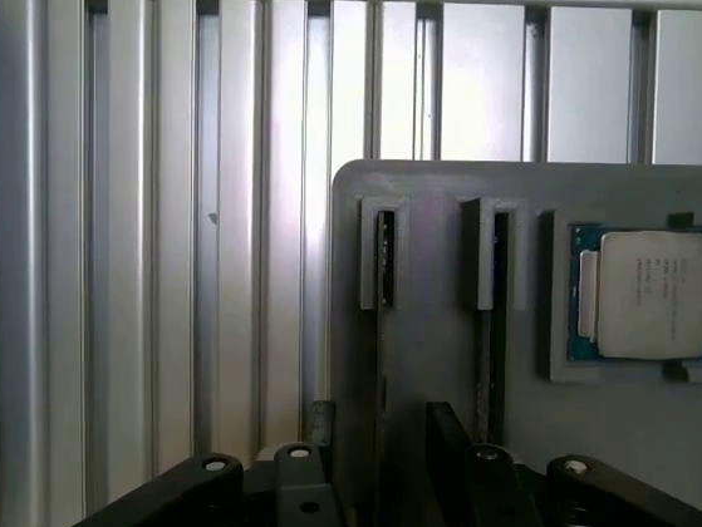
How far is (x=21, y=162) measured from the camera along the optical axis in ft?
0.574

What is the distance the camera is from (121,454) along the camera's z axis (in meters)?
0.178

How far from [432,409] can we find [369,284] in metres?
0.042

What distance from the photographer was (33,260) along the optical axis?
0.578 ft

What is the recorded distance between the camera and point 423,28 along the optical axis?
18.0cm

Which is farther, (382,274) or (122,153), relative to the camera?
(122,153)

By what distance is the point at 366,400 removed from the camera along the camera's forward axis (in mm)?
176

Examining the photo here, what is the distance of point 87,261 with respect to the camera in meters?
0.178

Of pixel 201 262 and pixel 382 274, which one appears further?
pixel 201 262

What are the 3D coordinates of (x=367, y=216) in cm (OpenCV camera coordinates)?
(0.5, -1.4, 15.0)

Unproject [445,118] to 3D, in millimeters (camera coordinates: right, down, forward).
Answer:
(34, -52, 179)

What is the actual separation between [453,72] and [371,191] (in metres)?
0.054

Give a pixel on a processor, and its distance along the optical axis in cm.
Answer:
(646, 291), 16.2 cm

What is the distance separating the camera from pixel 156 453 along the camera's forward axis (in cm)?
18.0

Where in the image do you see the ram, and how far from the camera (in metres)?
(384,262), 0.154 metres

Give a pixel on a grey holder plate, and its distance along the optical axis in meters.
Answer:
(438, 286), 0.174 meters

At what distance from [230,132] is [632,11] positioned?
0.154 m

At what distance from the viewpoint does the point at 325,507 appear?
0.276 ft

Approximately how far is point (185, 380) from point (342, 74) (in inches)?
4.94
